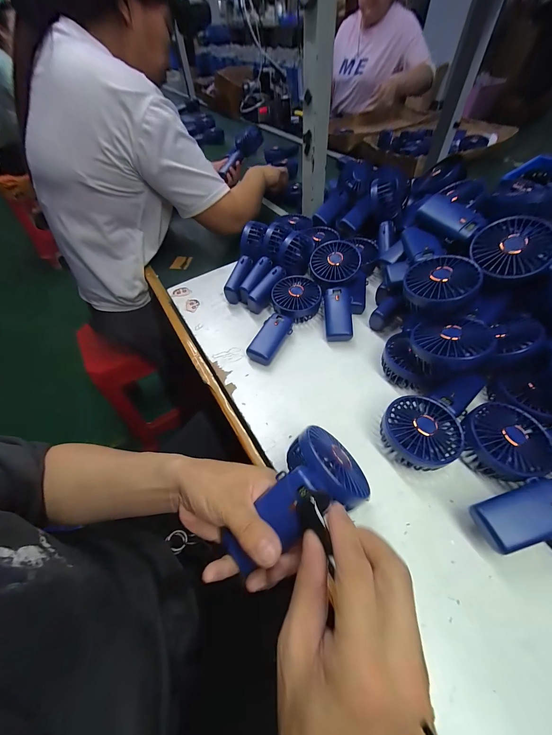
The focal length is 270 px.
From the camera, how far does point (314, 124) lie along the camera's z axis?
51.9 cm

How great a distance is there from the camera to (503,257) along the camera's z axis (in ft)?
1.11

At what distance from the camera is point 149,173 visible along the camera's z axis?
53.8cm

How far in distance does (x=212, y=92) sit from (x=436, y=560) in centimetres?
256.3

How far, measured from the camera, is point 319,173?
58.0 cm

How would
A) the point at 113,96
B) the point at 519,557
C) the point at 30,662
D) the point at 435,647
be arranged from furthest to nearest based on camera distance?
the point at 113,96 → the point at 519,557 → the point at 435,647 → the point at 30,662

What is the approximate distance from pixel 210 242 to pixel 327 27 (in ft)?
1.38

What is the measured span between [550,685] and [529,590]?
63mm

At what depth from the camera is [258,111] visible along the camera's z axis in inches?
57.39

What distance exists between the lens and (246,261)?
20.34 inches

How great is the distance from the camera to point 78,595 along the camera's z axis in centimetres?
23.9

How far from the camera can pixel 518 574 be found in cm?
26.3

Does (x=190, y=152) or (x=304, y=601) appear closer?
(x=304, y=601)

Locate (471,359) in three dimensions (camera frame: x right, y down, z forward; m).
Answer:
(0.217, -0.009, 0.298)

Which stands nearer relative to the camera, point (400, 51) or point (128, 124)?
point (128, 124)

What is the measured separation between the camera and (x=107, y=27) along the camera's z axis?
1.695 feet

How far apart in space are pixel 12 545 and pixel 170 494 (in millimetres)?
130

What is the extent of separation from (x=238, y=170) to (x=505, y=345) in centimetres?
87.1

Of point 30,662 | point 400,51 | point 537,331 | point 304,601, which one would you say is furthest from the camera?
point 400,51

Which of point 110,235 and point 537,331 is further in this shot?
point 110,235

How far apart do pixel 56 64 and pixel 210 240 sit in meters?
0.40

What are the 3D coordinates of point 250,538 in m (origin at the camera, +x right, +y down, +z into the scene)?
(-0.018, 0.122, 0.191)

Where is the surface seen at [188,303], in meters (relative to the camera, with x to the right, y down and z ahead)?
(-0.173, -0.126, 0.532)
